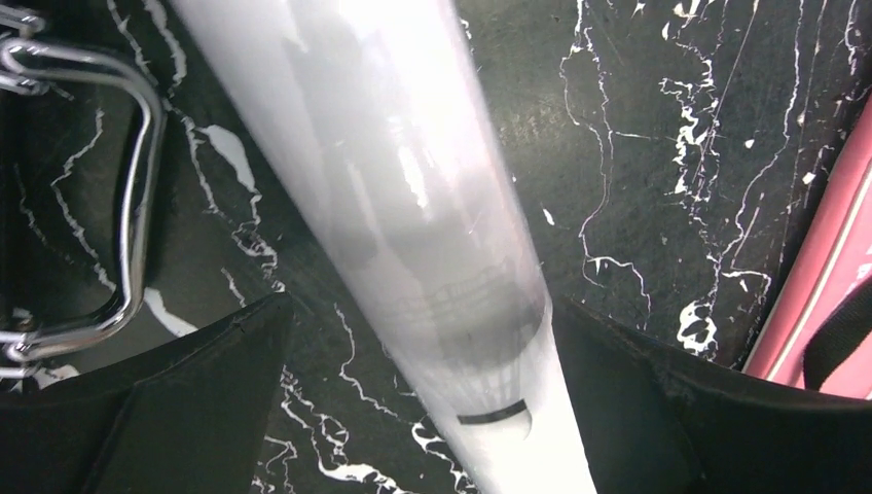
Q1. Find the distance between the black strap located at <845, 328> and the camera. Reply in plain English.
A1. Depth: 0.258 meters.

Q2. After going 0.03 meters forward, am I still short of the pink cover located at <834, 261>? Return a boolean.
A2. True

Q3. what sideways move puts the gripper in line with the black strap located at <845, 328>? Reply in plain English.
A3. About 0.247 meters right, I think.

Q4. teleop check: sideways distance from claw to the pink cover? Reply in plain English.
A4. 0.220 meters right, more or less.

